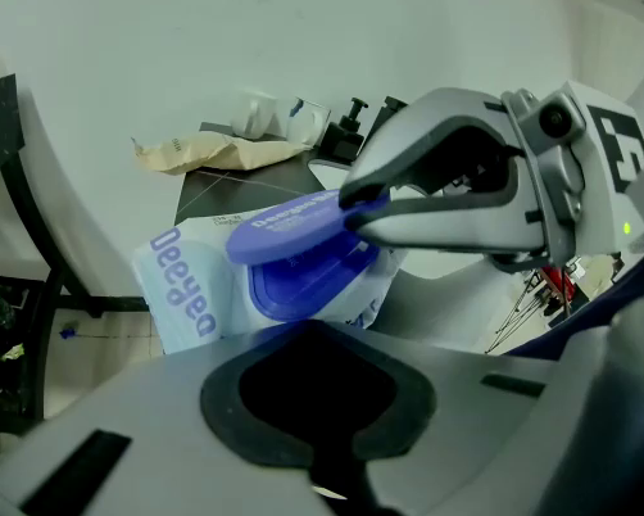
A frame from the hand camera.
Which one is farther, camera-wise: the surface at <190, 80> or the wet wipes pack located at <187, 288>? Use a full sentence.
Given the surface at <190, 80> and the wet wipes pack located at <187, 288>, the farther one from the lens is the surface at <190, 80>.

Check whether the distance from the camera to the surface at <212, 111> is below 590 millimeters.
Yes.

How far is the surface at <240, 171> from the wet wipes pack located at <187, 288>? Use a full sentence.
Going straight from the surface at <240, 171> to the wet wipes pack located at <187, 288> covers 169 millimeters.

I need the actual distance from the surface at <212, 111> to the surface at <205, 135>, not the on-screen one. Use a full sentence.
The distance separating the surface at <212, 111> and the surface at <205, 135> is roughly 177 millimeters.

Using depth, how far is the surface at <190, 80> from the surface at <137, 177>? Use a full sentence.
The estimated distance from the surface at <137, 177> to the surface at <190, 80> is 232 millimeters.

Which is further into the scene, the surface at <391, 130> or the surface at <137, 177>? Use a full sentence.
Of the surface at <391, 130> and the surface at <137, 177>, the more remote from the camera is the surface at <137, 177>.

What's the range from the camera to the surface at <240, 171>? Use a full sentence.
The surface at <240, 171> has a depth from the camera of 205 millimeters.

